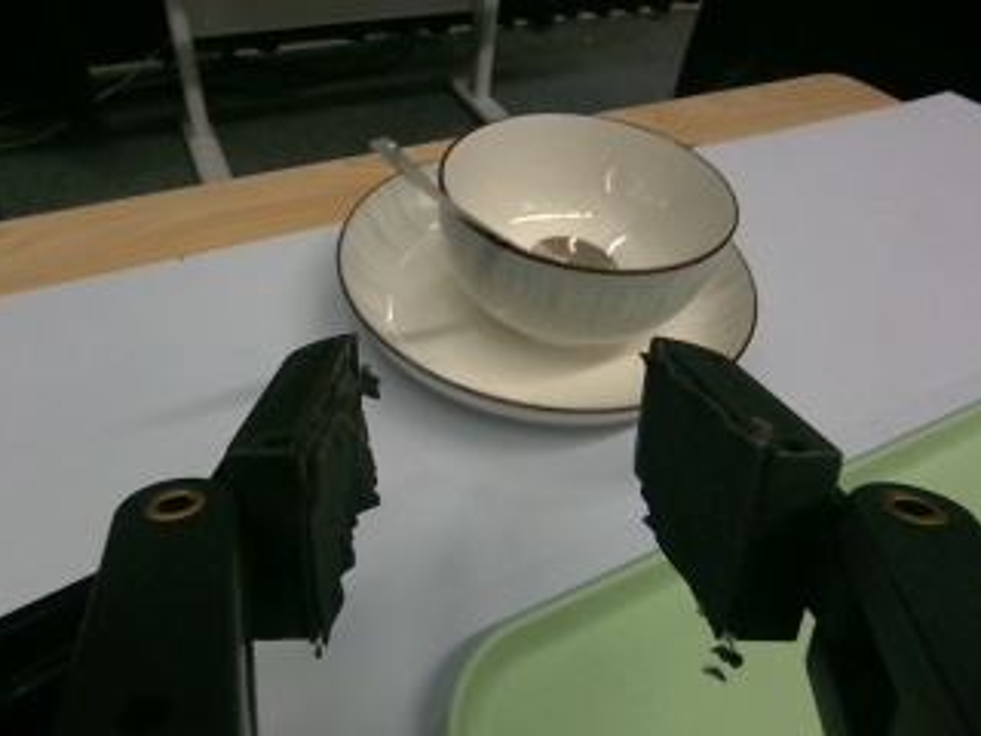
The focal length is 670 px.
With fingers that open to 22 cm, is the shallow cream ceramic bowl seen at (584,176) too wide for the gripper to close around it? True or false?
False
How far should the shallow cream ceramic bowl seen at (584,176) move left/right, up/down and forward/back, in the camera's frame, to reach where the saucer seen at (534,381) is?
2.5 cm left, 9.1 cm down and 2.2 cm back
